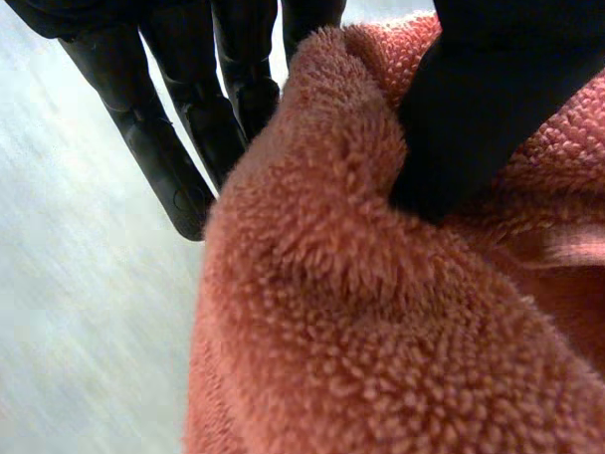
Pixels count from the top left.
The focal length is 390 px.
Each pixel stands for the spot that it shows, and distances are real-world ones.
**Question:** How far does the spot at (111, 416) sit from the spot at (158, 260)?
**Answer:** 21.7 centimetres

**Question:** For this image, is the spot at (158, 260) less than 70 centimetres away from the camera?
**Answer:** Yes

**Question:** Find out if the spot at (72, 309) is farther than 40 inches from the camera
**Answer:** No

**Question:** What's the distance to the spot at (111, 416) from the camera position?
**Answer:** 48.9 centimetres

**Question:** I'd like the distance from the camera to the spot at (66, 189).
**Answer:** 58.4 centimetres

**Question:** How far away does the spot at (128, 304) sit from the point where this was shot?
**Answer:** 55.0 centimetres

